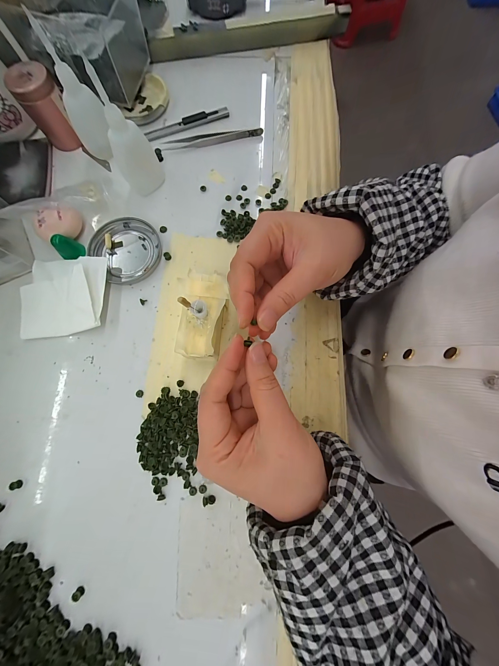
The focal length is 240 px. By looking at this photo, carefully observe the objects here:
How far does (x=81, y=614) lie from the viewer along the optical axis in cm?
20.3

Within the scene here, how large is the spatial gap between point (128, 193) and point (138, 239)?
0.058 m

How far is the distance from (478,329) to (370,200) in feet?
0.393

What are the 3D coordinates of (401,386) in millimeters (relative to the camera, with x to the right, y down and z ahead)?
(136, 48, 215)

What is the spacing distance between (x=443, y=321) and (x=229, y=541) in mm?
263

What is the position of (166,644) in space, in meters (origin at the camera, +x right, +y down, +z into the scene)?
(-0.068, 0.256, 0.198)

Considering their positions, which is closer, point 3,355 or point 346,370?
point 3,355

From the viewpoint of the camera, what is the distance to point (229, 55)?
1.122ft

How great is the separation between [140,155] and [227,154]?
0.106 metres

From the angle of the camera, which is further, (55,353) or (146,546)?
(55,353)

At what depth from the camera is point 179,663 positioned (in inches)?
7.70

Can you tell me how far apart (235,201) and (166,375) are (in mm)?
218

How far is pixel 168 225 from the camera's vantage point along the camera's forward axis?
0.283m

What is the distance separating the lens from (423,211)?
247 millimetres

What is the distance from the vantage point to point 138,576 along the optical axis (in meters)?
0.208

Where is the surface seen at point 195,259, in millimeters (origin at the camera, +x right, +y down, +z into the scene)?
(-61, -83, 273)

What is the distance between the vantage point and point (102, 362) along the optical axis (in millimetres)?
249

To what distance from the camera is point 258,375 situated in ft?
0.508

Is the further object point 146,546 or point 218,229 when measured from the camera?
point 218,229

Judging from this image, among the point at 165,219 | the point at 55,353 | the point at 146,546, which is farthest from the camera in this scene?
the point at 165,219

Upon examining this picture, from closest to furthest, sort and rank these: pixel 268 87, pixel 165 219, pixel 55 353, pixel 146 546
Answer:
pixel 146 546, pixel 55 353, pixel 165 219, pixel 268 87

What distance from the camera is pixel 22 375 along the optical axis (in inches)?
9.71

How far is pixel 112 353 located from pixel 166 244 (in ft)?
0.443
